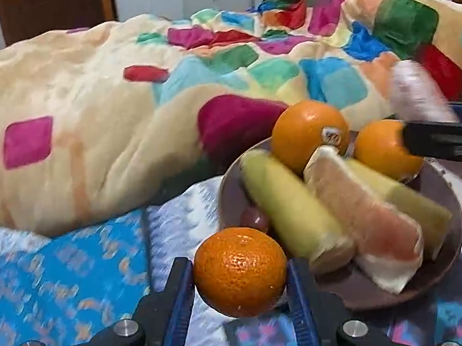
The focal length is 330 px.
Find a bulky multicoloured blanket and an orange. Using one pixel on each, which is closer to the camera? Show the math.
Bulky multicoloured blanket: at (70, 129), depth ~ 41.8 cm
Orange: at (239, 266), depth ~ 11.0 cm
Comparison: 11.0 < 41.8
Answer: orange
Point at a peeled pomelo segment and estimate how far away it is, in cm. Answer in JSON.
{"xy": [390, 240], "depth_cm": 17.7}
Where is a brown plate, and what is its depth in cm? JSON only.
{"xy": [361, 295], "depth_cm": 18.0}
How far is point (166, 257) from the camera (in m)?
0.22
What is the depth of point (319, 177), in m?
0.23
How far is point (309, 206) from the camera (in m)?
0.21
